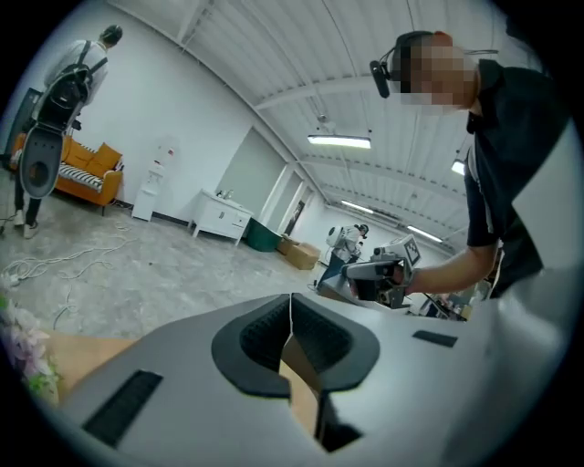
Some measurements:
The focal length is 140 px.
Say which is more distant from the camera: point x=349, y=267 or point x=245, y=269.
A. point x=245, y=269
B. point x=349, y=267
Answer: A. point x=245, y=269
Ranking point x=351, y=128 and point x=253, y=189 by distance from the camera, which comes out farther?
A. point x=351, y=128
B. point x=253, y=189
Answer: B. point x=253, y=189
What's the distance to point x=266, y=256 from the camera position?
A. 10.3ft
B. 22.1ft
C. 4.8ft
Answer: A. 10.3ft
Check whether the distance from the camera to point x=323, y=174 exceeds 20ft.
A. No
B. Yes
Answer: A. No
